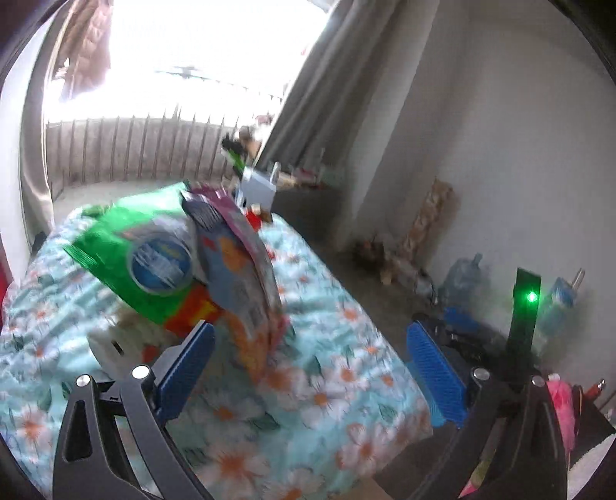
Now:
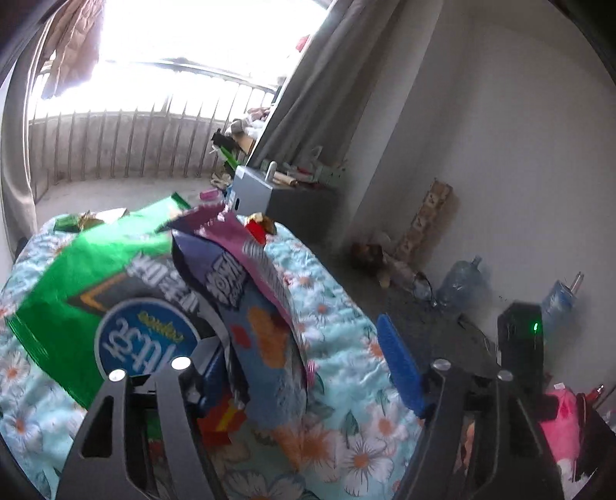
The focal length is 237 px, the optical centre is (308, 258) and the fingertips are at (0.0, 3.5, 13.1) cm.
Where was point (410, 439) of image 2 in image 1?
[370, 391]
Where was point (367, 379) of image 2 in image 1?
[335, 335]
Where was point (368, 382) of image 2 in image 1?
[336, 338]
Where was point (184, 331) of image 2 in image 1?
[185, 251]
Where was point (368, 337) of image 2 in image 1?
[342, 303]
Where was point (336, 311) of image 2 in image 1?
[316, 282]
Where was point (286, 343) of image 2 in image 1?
[245, 263]
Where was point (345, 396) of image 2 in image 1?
[313, 345]
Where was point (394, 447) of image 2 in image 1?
[353, 393]
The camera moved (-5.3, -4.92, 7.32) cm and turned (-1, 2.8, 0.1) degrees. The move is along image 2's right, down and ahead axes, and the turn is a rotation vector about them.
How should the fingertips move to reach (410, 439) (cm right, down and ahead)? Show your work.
In image 1: (370, 391)
Lens distortion: too large to triangulate
Depth by eye: about 20.6 cm
Right of the camera: about 12.5 cm
Down from the camera: about 22.1 cm
Offset = (right, down, depth) - fingertips = (12.5, 22.1, 20.6) - (0.0, 3.5, 13.1) = (12.5, 18.6, 7.5) cm
Would closing now pinch that exact spot? no
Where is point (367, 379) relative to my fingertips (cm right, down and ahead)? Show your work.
In image 1: (335, 335)
Lens distortion: too large to triangulate
Depth by eye: about 27.7 cm
Right of the camera: about 7.8 cm
Down from the camera: about 15.9 cm
Offset = (right, down, depth) - fingertips = (7.8, 15.9, 27.7) - (0.0, 3.5, 13.1) = (7.8, 12.4, 14.6) cm
Would closing now pinch that exact spot? no
